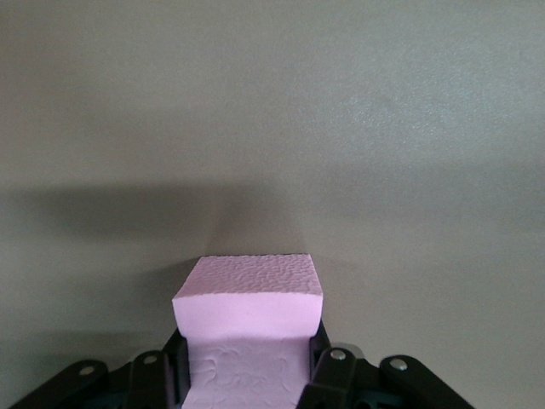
The distance from the camera to the point at (318, 85) is 6.8 inches.
The range from the camera to the point at (403, 177) is 7.1 inches.
Relative to the camera, the point at (441, 89) sits at a depth of 6.8 inches.
The range from the camera to the point at (342, 37) is 6.7 inches.
